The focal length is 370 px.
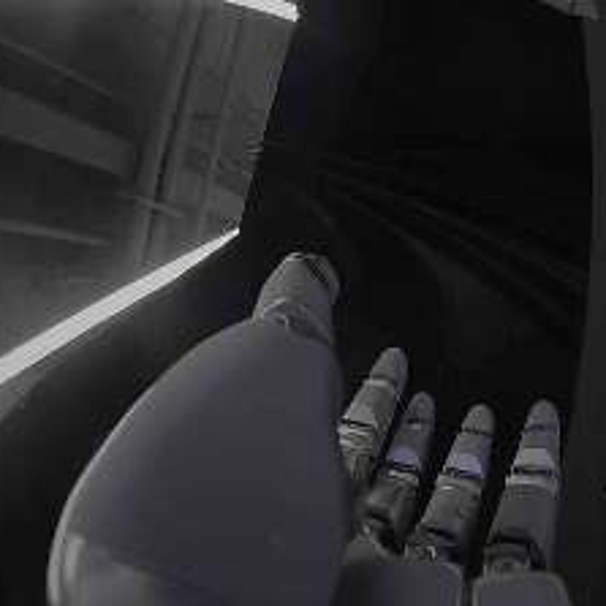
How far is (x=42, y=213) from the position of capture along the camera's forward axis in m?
1.907

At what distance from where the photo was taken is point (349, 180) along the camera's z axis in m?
1.238

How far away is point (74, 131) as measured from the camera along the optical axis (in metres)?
1.790

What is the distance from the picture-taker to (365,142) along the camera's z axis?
1.238 metres

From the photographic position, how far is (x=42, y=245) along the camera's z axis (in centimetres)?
197.5

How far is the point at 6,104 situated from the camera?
1.403 m

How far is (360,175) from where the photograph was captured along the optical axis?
1219mm

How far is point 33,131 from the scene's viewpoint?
1572mm

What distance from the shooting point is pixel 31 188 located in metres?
1.811
